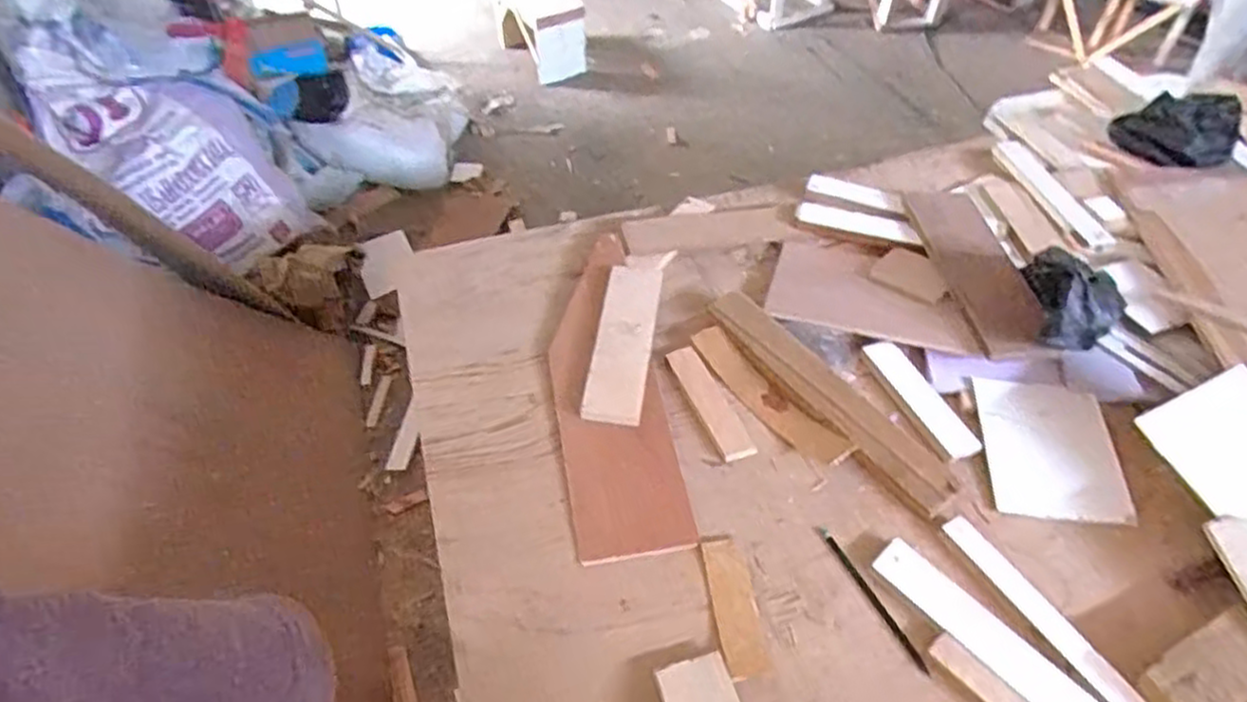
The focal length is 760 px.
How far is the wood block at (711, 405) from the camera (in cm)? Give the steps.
Opposite edges: (679, 348), (742, 459)
Physical span across the view ~ 15.6 cm
Span in pixels = sqrt((742 - 679)**2 + (459 - 348)**2) = 128 px
Distance from the camera = focal length * physical span / span in pixels = 760 * 15.6 / 128 = 92.6 cm
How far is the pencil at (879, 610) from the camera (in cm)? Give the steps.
Opposite edges: (821, 527), (929, 674)
Physical span across the view ~ 18.9 cm
Span in pixels = sqrt((929 - 821)**2 + (674 - 527)**2) = 182 px
Distance from the camera = focal length * physical span / span in pixels = 760 * 18.9 / 182 = 78.9 cm
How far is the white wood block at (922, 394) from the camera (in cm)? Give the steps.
Opposite edges: (870, 343), (970, 458)
Physical span across the view ~ 18.7 cm
Span in pixels = sqrt((970 - 870)**2 + (458 - 343)**2) = 152 px
Distance from the camera = focal length * physical span / span in pixels = 760 * 18.7 / 152 = 93.5 cm
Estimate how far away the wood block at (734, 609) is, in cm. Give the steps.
Opposite edges: (718, 537), (750, 679)
Physical span across the view ~ 14.8 cm
Span in pixels = sqrt((750 - 718)**2 + (679 - 537)**2) = 146 px
Distance from the camera = focal length * physical span / span in pixels = 760 * 14.8 / 146 = 77.0 cm
